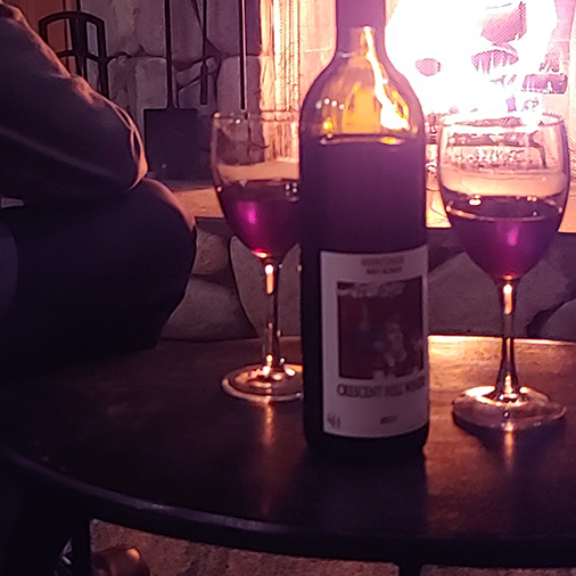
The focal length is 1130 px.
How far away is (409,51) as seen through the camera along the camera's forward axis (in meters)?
2.96

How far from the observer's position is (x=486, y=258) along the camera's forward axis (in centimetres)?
82

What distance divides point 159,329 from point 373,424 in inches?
27.2

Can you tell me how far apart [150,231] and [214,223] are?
1187 millimetres

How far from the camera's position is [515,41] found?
2.94m

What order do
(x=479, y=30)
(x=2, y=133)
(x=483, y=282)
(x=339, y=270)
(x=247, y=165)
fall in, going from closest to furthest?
(x=339, y=270), (x=247, y=165), (x=2, y=133), (x=483, y=282), (x=479, y=30)

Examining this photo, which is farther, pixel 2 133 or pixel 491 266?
pixel 2 133

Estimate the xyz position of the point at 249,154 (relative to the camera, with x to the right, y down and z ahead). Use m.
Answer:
(-0.03, -0.11, 0.91)

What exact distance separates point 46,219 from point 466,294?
1.31 metres

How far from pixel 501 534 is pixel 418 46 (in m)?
2.44

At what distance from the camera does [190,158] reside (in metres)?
2.93

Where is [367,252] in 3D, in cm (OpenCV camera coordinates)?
(5, -2, 72)

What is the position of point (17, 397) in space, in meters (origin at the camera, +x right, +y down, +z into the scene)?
(-0.23, 0.09, 0.94)

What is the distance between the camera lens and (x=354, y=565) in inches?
60.7

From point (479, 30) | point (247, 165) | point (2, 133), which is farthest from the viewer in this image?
point (479, 30)

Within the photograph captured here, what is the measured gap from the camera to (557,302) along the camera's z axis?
2.38m

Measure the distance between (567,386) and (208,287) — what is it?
169cm

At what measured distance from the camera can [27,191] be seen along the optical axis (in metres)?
1.22

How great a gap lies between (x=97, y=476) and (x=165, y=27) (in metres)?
2.26

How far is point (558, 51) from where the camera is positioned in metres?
3.02

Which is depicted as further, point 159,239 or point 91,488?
point 159,239

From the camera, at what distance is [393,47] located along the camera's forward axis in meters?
2.99

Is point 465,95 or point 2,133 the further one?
point 465,95
